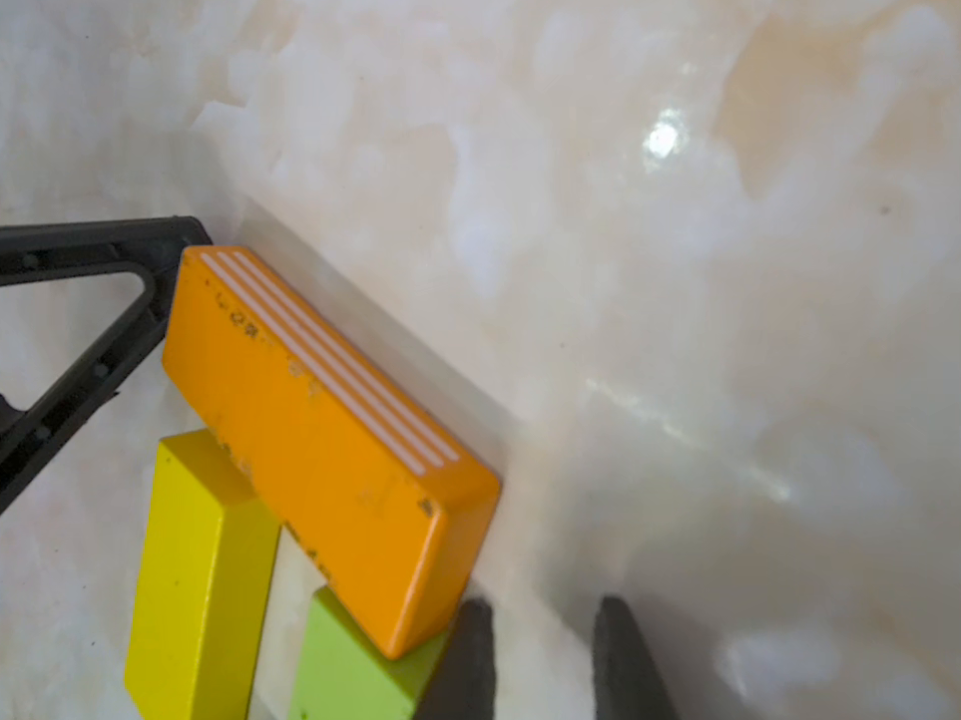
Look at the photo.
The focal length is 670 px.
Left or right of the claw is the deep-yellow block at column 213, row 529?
Left.
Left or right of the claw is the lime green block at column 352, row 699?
Left.
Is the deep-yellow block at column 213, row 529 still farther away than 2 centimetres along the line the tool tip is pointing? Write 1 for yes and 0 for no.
1
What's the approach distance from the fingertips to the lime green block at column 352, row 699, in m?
Around 0.006 metres.
